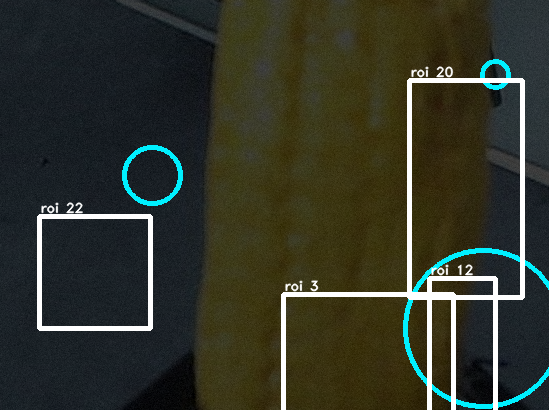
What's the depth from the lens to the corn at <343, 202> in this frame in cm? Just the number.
10.0
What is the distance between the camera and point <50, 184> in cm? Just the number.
53.3
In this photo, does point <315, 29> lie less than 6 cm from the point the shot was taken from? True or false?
false
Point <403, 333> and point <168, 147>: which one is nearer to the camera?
point <403, 333>
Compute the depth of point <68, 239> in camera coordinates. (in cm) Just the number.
51.0
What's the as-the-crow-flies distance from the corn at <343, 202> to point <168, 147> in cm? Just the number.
42.8
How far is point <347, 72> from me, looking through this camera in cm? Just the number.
9.8
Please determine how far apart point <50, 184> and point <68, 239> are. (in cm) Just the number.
4.1
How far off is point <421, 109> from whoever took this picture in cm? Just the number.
9.9
